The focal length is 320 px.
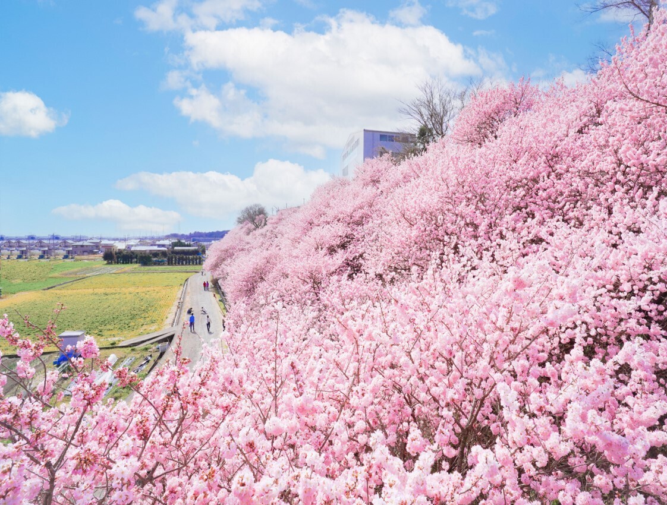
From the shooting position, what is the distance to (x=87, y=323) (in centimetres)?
4719

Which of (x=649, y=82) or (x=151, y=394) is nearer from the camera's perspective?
(x=151, y=394)

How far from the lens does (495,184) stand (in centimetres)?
1112

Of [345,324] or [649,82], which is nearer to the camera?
[345,324]

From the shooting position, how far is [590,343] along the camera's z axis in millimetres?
5035

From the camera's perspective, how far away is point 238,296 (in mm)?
25719

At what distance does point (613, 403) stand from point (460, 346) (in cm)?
163

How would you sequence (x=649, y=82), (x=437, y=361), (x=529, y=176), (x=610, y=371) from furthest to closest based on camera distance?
1. (x=529, y=176)
2. (x=649, y=82)
3. (x=437, y=361)
4. (x=610, y=371)

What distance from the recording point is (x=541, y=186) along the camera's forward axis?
399 inches

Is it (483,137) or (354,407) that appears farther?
(483,137)

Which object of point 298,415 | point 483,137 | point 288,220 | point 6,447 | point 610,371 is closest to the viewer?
point 6,447

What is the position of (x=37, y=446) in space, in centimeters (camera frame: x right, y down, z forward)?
(-315, 206, 338)

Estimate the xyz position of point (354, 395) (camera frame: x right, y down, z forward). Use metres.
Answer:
(0.28, 1.89, 4.21)

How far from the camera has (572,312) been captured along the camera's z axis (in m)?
3.64

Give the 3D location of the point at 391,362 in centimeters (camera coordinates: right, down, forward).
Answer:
(88, 166, 484)

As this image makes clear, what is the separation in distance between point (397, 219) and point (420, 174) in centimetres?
540

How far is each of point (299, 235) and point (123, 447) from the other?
2210 cm

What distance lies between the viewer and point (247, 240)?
48750 mm

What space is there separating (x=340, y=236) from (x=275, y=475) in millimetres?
16760

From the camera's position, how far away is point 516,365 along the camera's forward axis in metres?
4.08

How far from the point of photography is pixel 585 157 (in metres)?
9.69

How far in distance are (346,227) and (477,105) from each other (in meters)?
11.6

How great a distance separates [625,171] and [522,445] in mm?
9234
